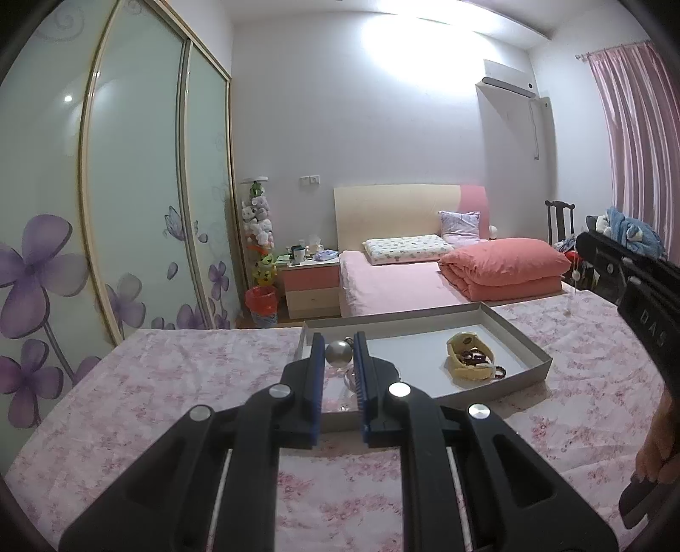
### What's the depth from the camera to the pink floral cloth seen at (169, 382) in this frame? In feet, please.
Depth: 1 foot.

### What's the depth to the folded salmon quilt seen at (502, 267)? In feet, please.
It's 4 feet away.

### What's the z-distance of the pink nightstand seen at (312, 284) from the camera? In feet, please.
The depth is 7 feet.

